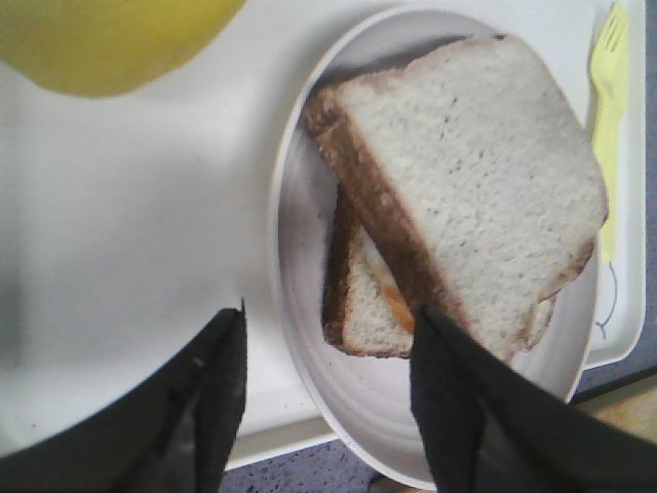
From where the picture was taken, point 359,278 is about 7 in away.
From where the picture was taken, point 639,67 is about 14 in away.
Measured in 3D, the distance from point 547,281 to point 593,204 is 2 in.
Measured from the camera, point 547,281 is 8 in away.
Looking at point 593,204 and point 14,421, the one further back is point 593,204.
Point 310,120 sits 7 in from the camera.
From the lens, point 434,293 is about 7 in away.
